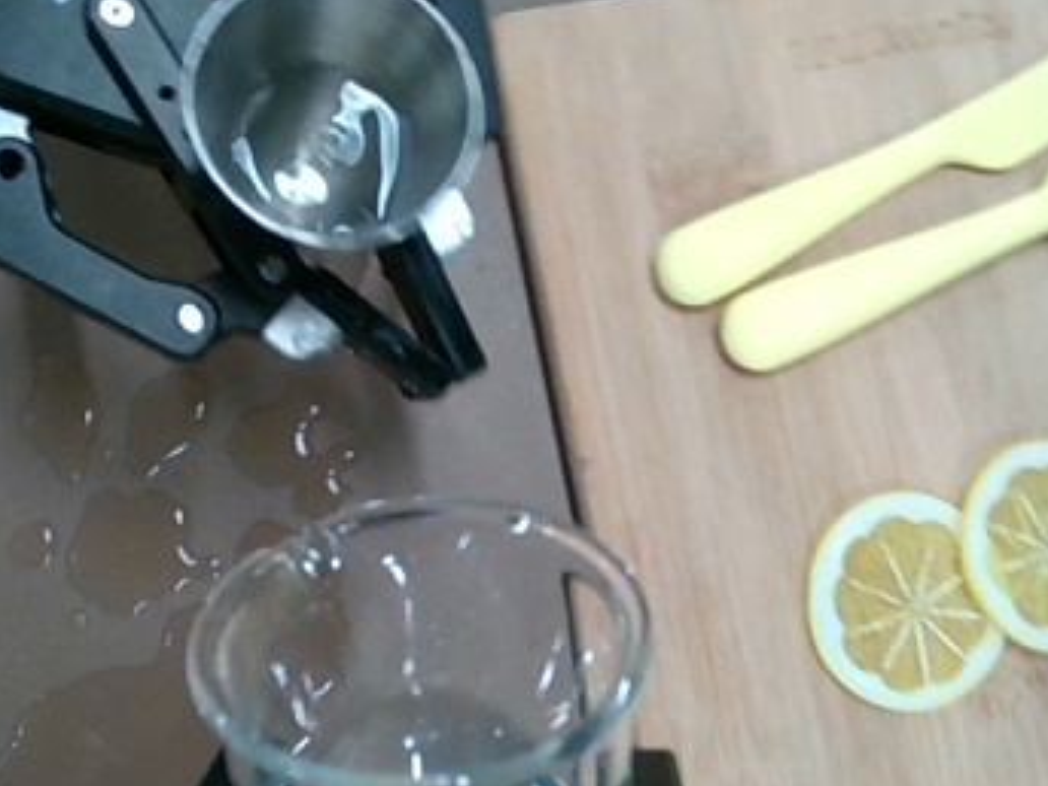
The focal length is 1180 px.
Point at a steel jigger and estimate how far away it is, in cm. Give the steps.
Pixel: (318, 105)
Edge pixels: (232, 201), (430, 3)
Apparent size = sqrt((430 - 232)**2 + (201 - 3)**2) = 280 px
Actual size ~ 4.6 cm
Depth = focal length * actual size / apparent size = 1180 * 4.6 / 280 = 19.4 cm
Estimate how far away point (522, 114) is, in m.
0.323
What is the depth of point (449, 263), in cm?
33.4
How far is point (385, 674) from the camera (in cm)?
16.7
